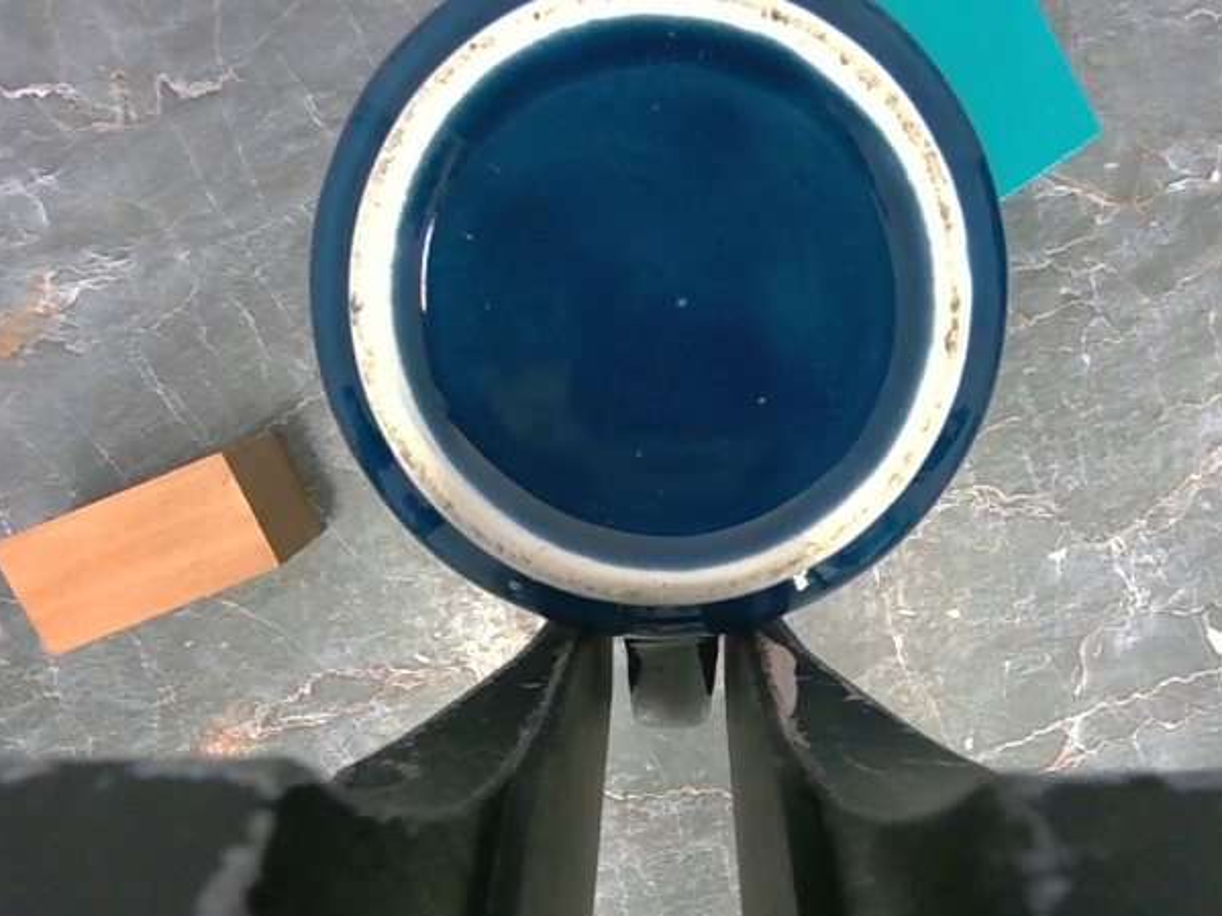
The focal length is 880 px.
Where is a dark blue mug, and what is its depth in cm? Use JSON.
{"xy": [664, 286], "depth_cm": 10.2}
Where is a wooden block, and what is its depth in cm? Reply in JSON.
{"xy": [156, 543], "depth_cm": 16.5}
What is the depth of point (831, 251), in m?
0.101
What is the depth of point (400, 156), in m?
0.097
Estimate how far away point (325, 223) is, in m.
0.100
